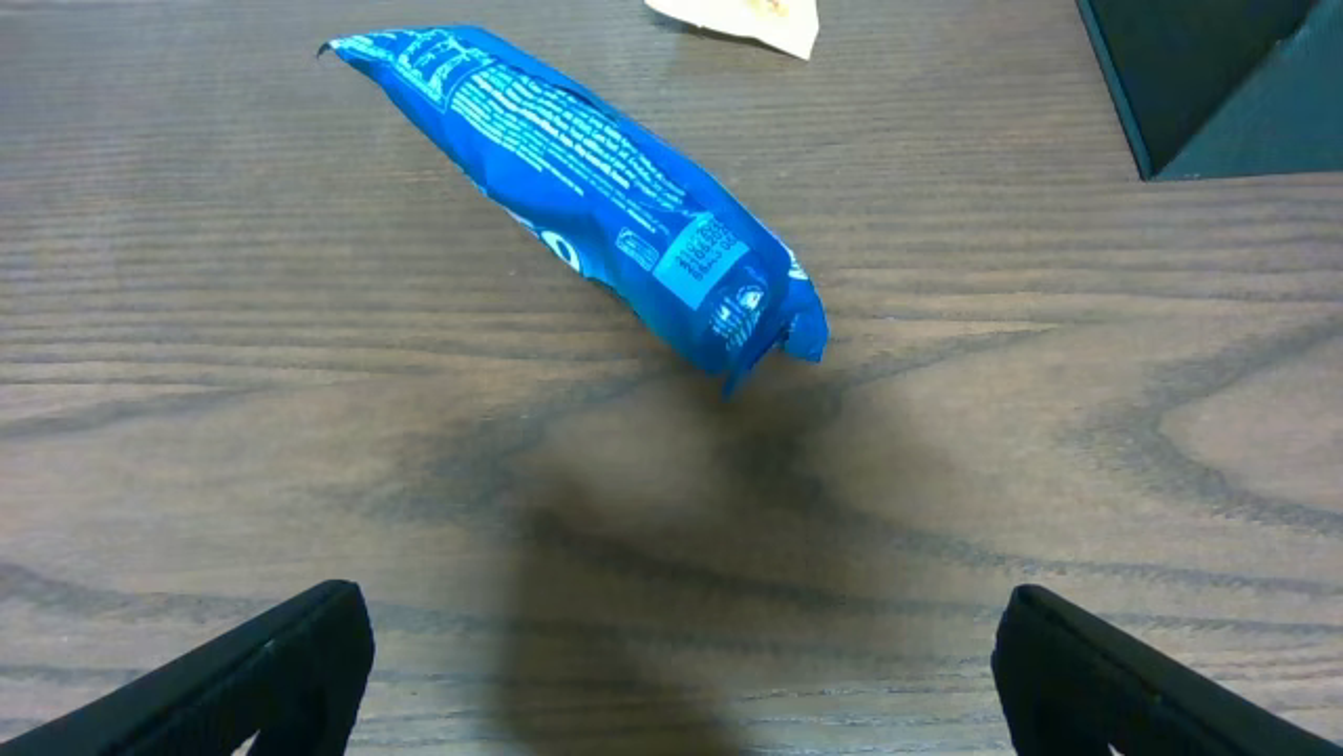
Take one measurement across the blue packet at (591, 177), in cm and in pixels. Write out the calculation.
Physical span ≈ 4.6 cm
Opposite edges: (542, 239), (635, 123)
Span in the image = √((635 − 542)² + (239 − 123)²) = 149 px
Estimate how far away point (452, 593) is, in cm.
19.1
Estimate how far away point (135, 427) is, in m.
0.213
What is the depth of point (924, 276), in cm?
22.4
